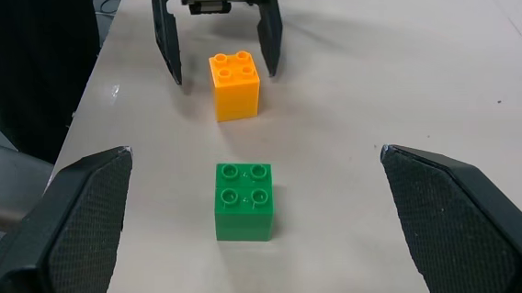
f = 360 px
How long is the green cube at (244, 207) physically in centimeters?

4.2 centimetres

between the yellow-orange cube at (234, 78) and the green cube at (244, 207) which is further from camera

the yellow-orange cube

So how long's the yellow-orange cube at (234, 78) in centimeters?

4.3 centimetres

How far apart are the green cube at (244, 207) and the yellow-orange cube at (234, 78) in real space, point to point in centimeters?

8.9 centimetres

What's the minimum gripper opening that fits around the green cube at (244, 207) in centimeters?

2.9 centimetres

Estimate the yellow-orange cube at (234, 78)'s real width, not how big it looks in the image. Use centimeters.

3.0 centimetres

